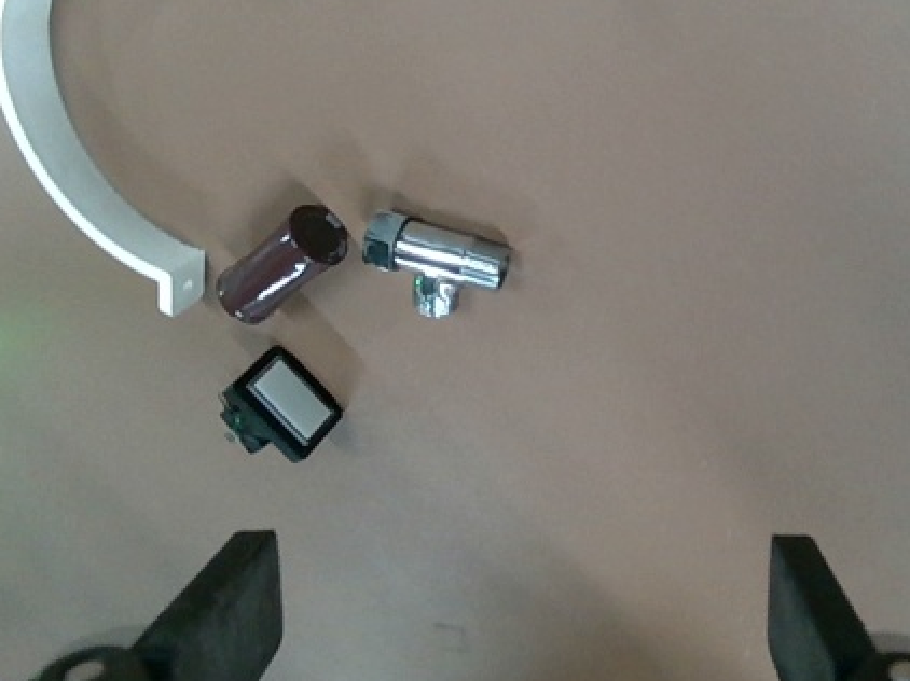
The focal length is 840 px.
Please report the left/right offset of the dark brown cylinder located at (283, 263) from the gripper. Report lengths in cm.
left 11.3cm
up or down in the cam view to aim at the dark brown cylinder located at (283, 263)
up
Is 58cm more than the distance from the fingertips to the curved white plastic clip located at (54, 95)? Yes or no?
yes
What's the planar correction from the current tool axis to the small chrome fitting located at (436, 255)? Report lengths in cm.
left 4.6cm, then up 5.1cm
Going 26cm along the direction the fingers point: short of the dark brown cylinder located at (283, 263) still? Yes or no?
no
What's the distance to the small chrome fitting located at (436, 255) from the camera position? Report lengths in cm.
33.6cm
